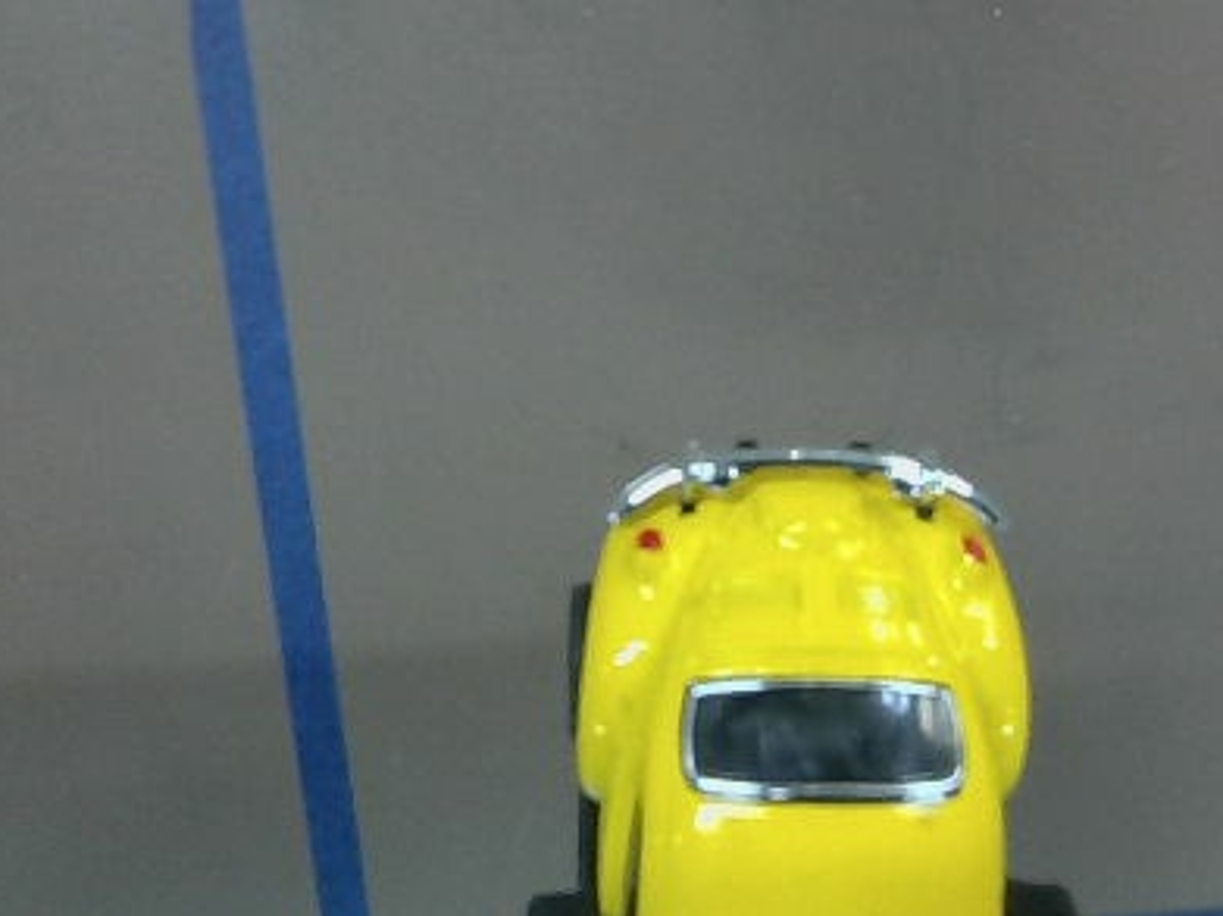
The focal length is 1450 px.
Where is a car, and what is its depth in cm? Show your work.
Location: (802, 667)
Edge pixels: (595, 823), (1002, 823)
Apparent span = 1002 − 595 = 407 px
True span ≈ 4.4 cm
Depth = focal length × true span ÷ apparent span = 1450 × 4.4 ÷ 407 = 15.7 cm
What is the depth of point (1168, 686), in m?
0.289
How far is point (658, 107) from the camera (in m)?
0.264
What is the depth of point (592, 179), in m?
0.267
